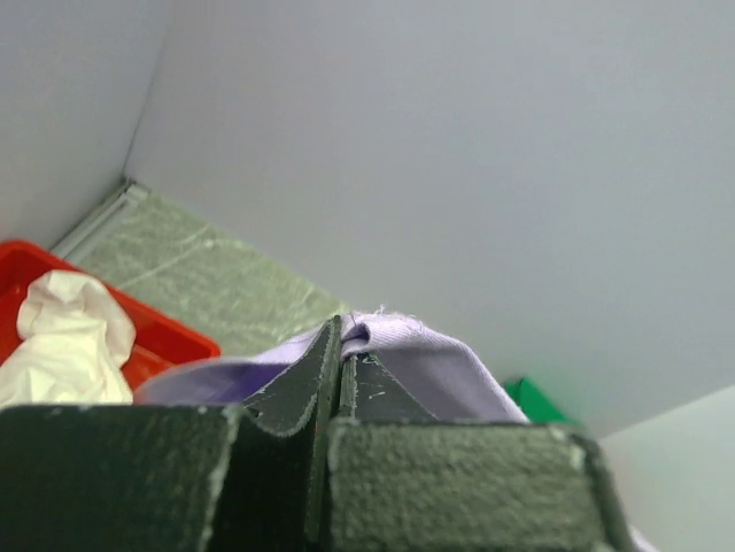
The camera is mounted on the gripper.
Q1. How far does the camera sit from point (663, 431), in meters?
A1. That's 0.963 m.

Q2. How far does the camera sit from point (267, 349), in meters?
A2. That's 0.751 m.

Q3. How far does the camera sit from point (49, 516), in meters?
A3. That's 0.029 m.

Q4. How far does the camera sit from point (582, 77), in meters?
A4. That's 0.582 m.

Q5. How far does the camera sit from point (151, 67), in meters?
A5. That's 0.656 m.

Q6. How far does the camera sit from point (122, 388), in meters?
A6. That's 0.550 m.

